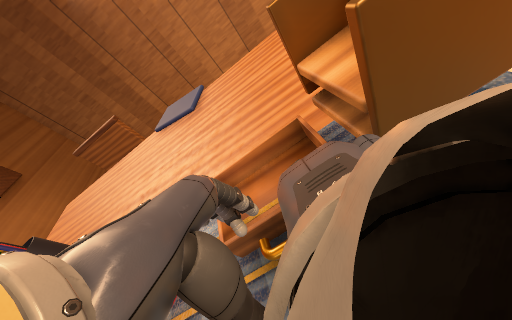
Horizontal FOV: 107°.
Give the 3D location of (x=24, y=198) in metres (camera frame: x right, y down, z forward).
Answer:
(-2.725, 0.453, 2.238)

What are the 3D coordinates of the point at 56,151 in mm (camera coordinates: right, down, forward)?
(-3001, -128, 2860)

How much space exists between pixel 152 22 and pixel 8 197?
2.686 m

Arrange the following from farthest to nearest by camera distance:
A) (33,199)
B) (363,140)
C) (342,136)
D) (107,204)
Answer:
1. (33,199)
2. (107,204)
3. (342,136)
4. (363,140)

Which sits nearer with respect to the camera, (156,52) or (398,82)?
(398,82)

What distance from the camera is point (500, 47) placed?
0.410 feet

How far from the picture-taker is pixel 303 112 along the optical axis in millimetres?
462

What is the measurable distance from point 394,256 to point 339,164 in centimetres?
6.8

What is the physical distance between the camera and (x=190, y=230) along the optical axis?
0.094 meters

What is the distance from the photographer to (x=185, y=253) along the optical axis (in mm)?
84

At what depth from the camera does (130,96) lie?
3.010 meters

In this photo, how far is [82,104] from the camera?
2.904 m

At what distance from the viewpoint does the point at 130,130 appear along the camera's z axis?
5.095 ft

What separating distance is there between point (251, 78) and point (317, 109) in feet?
1.360

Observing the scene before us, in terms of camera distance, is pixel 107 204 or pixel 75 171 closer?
pixel 107 204

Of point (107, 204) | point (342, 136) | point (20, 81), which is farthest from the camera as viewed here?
point (20, 81)

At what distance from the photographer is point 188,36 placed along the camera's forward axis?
8.999 ft

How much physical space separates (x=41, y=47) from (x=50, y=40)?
0.155 metres

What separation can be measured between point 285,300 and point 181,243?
0.067 m

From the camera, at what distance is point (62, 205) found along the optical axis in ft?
8.248

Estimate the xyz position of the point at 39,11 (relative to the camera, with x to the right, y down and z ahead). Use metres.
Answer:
(-2.539, -1.741, 2.229)

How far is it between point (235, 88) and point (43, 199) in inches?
123.25

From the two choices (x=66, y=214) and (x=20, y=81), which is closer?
(x=66, y=214)
